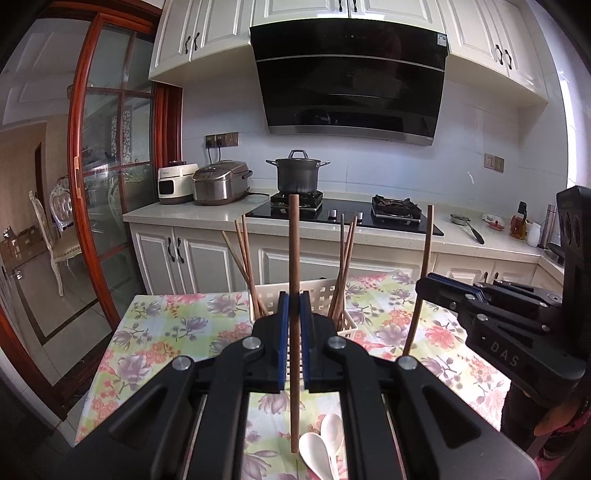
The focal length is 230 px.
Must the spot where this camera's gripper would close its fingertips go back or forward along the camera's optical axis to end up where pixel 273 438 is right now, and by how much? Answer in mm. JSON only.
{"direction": "forward", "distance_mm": 96}

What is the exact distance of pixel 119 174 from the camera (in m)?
1.077

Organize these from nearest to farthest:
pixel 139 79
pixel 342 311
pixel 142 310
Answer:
pixel 342 311 < pixel 142 310 < pixel 139 79

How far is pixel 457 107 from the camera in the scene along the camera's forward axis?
2.992ft

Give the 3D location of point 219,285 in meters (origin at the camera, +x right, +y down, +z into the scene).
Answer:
(-0.350, 0.199, 1.015)

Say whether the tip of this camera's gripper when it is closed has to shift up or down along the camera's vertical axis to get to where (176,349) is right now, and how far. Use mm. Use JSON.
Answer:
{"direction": "down", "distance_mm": 172}

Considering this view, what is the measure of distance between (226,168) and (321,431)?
1124mm

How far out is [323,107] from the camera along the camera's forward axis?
3.255 ft

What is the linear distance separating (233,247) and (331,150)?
2.535ft

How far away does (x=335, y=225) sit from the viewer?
801 millimetres

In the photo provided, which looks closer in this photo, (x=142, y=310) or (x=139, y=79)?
(x=142, y=310)

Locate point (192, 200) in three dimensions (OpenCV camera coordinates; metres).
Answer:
(-0.601, -0.252, 1.234)

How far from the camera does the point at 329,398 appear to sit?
0.958ft

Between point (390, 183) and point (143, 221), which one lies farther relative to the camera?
point (390, 183)

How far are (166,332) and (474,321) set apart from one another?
1.675 feet

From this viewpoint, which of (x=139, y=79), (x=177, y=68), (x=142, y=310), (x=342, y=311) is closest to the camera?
(x=342, y=311)

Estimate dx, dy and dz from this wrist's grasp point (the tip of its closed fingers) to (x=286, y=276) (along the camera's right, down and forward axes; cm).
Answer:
(-3.3, 9.8, 77.1)

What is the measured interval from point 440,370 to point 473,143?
4.391 feet

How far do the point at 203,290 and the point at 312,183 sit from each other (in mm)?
736

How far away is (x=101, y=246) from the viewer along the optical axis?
39.70 inches

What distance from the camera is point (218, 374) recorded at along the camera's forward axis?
0.060 meters

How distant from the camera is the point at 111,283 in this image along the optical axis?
1.096m

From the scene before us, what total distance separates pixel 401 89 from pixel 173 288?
155.8cm

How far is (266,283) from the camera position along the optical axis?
0.939 meters

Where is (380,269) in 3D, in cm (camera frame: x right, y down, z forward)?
(31.5, 9.7, 79.3)

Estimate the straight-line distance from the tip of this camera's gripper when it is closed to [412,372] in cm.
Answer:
8.2

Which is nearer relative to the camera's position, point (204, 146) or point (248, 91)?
point (248, 91)
